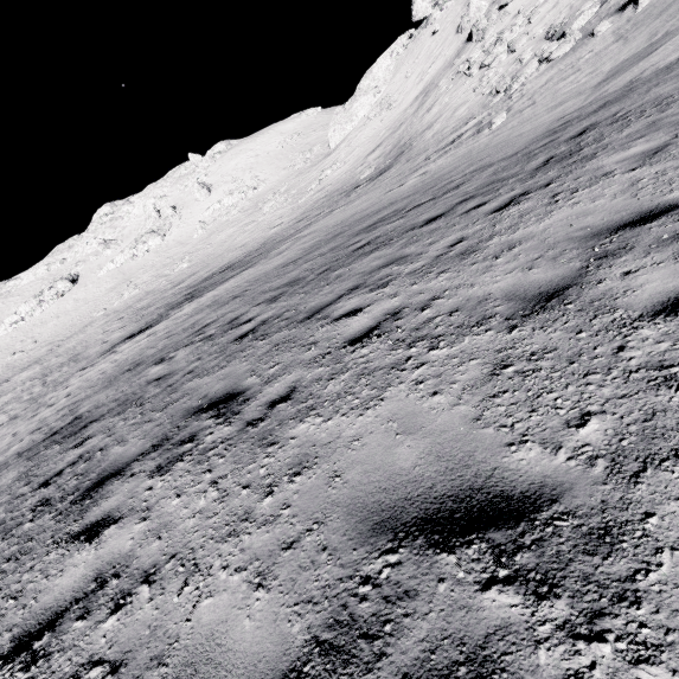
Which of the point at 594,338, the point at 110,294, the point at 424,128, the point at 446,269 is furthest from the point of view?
the point at 110,294

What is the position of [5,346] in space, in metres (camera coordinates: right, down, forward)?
(-44.98, 0.87, 52.14)

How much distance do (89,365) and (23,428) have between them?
768 cm

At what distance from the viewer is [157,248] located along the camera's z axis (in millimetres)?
56245

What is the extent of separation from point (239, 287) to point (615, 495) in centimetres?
1521

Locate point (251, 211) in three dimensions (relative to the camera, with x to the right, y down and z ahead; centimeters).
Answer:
(-1132, -1669, 4912)

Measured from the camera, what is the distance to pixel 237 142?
226 feet

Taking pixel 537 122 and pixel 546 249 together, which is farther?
pixel 537 122

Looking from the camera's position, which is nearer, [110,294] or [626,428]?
[626,428]

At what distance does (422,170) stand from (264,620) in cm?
2066

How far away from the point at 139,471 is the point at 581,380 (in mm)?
4855

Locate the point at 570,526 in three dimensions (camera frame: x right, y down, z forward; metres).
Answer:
(1.13, 0.91, 1.85)

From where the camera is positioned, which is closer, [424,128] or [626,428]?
[626,428]

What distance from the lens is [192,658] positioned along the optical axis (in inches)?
88.1

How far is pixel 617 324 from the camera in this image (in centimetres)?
289

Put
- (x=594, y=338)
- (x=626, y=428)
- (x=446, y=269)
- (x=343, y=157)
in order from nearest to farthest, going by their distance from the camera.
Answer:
(x=626, y=428) → (x=594, y=338) → (x=446, y=269) → (x=343, y=157)

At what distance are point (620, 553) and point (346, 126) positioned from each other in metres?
53.9

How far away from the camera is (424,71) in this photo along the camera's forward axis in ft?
125

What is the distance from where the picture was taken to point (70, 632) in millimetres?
2930

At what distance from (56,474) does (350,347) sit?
5.57 m

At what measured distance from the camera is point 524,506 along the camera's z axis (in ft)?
6.69

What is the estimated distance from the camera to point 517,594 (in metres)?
1.72

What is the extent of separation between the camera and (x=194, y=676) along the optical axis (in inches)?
84.3
